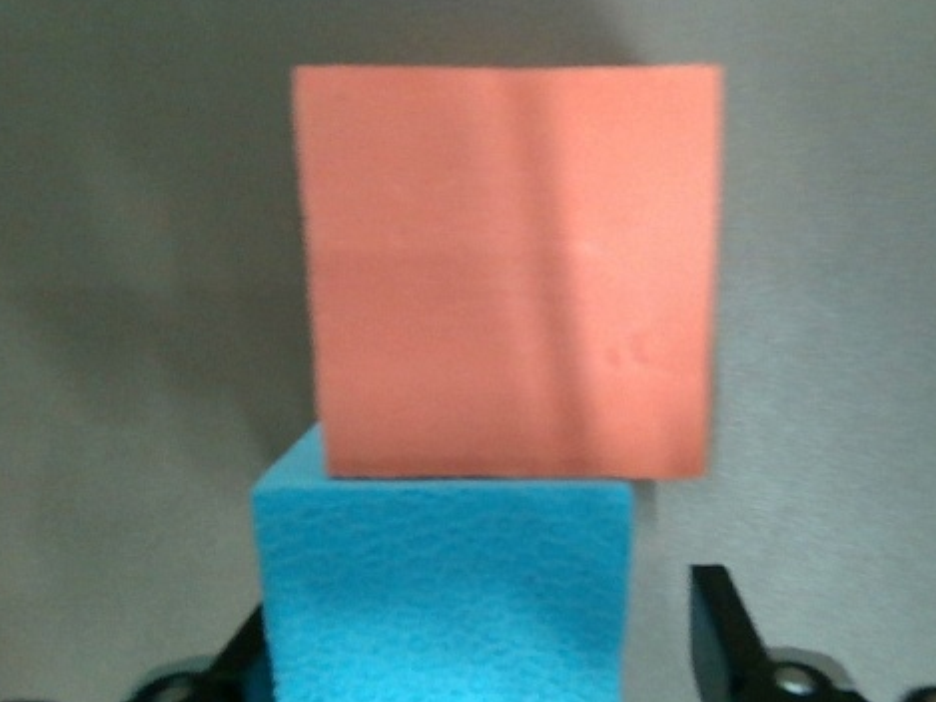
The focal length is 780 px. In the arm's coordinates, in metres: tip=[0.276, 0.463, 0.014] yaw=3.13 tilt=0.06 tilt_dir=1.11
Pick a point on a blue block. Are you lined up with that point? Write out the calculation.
Blue block: pixel (444, 625)
Where the gripper would land: (506, 589)
Gap right in the picture ≈ -0.006 m
Gap up in the picture ≈ 0.018 m, after correcting for the viewing angle (in raw pixels, the point is below the landing spot)
Picture right, in the arm's axes = (cos(yaw), sin(yaw)) = (cos(3.13), sin(3.13)) = (-1.000, 0.012)
Picture up, in the arm's axes = (-sin(yaw), cos(yaw)) = (-0.012, -1.000)
Move = gap right · picture right + gap up · picture up = -0.006 · (-1.000, 0.012) + 0.018 · (-0.012, -1.000) = (0.006, -0.018) m
Goal = tip + move = (0.276, 0.463) + (0.006, -0.018) = (0.282, 0.445) m
Length of the move = √(0.006² + (-0.018)²) = 0.019 m
Lined up (within 0.02 m)? 0.019 < 0.02, so yes
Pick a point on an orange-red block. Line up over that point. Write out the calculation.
Orange-red block: pixel (509, 272)
Where the gripper would land: (506, 589)
Gap right in the picture ≈ 0.005 m
Gap up in the picture ≈ 0.073 m
Picture right, in the arm's axes = (cos(yaw), sin(yaw)) = (cos(3.13), sin(3.13)) = (-1.000, 0.012)
Picture up, in the arm's axes = (-sin(yaw), cos(yaw)) = (-0.012, -1.000)
Move = gap right · picture right + gap up · picture up = 0.005 · (-1.000, 0.012) + 0.073 · (-0.012, -1.000) = (-0.006, -0.073) m
Goal = tip + move = (0.276, 0.463) + (-0.006, -0.073) = (0.270, 0.390) m
Length of the move = √((-0.006)² + (-0.073)²) = 0.073 m
Lined up before moving (within 0.02 m)? 0.073 ≥ 0.02, so no
